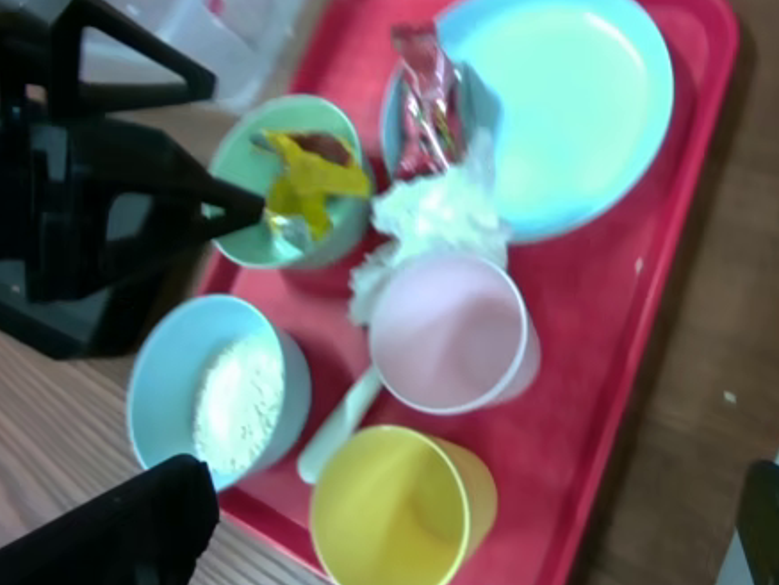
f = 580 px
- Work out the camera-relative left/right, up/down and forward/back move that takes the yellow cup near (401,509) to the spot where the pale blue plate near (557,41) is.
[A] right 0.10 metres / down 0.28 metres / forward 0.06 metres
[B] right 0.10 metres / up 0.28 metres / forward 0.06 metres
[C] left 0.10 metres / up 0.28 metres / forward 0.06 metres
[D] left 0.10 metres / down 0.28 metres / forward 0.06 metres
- B
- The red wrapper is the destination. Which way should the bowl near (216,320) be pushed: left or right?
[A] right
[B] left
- A
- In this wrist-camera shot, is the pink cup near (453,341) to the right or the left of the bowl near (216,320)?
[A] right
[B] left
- A
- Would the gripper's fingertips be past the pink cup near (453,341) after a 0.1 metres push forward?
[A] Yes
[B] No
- B
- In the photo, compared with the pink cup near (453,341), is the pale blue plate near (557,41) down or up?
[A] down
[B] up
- B
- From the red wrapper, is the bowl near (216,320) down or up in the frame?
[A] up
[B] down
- B
